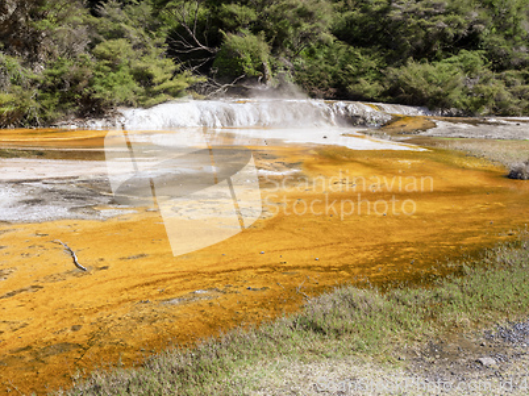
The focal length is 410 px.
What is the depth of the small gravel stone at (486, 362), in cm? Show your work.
Edge pixels: (476, 360), (495, 360)
Physical span ≈ 13.0 cm
Span in pixels = 495 − 476 = 19 px
Depth = focal length × physical span / span in pixels = 410 × 13.0 / 19 = 280.5 cm
